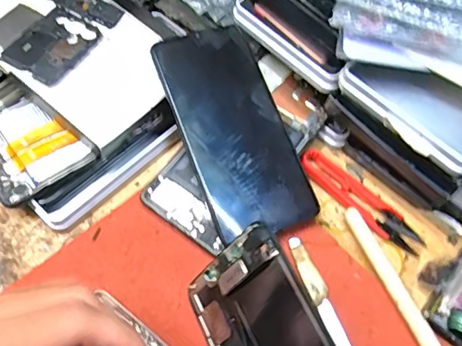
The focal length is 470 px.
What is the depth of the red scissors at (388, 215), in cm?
33.7
